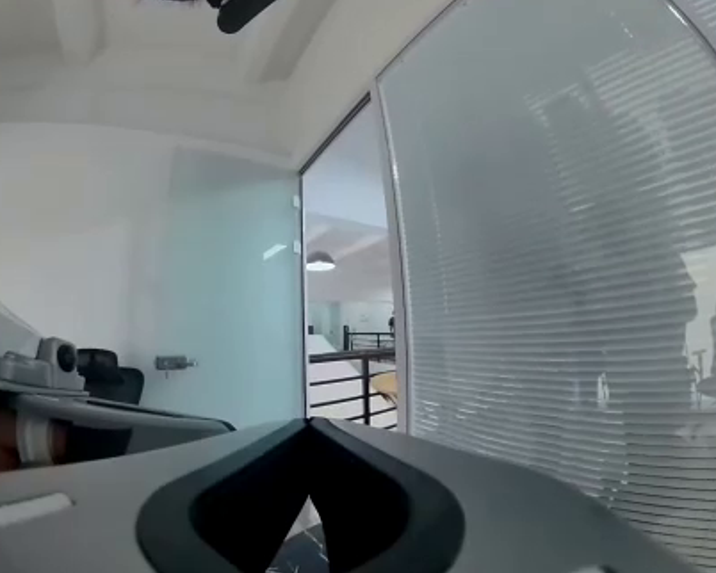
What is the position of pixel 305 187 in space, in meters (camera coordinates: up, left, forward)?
(0.770, 0.394, 1.986)

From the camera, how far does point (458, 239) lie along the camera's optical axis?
2.786 ft

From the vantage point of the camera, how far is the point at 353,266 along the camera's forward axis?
289.2 cm

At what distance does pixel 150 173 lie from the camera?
1.307 metres

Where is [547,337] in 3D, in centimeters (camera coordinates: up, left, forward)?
(-12.2, -47.4, 60.9)

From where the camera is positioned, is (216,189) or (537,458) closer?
(537,458)

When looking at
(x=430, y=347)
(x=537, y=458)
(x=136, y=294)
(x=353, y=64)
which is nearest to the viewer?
(x=537, y=458)

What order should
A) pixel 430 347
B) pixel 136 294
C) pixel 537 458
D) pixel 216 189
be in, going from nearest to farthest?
1. pixel 537 458
2. pixel 430 347
3. pixel 136 294
4. pixel 216 189

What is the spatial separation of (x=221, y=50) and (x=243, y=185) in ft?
4.659

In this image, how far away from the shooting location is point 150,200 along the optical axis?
1295 millimetres

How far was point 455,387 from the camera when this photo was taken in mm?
809

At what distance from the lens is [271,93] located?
204.2 centimetres

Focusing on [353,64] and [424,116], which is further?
[353,64]

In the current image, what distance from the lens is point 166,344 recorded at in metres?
1.242

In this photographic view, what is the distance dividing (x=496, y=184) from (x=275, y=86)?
233.2 cm

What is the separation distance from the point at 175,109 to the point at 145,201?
86.5 cm

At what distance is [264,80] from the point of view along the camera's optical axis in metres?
2.028

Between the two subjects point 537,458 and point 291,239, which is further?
point 291,239

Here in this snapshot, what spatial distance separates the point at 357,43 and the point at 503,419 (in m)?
1.982

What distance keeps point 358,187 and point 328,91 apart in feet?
2.483

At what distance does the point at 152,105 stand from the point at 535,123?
7.543 feet

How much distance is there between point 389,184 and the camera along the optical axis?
1119 millimetres

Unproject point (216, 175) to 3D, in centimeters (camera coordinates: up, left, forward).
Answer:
(75.5, 92.4, 156.2)
